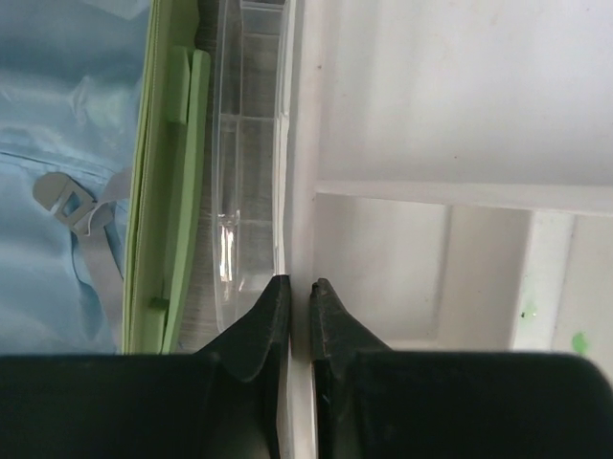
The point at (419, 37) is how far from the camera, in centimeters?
It's about 19.1 cm away.
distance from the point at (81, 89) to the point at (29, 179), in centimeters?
Best guess: 9.5 cm.
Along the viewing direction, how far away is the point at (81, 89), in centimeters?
Estimated at 31.2 cm.
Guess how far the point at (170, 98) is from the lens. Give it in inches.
Maybe 9.8 in.
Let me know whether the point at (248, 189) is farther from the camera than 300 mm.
Yes.
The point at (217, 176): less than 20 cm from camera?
No.
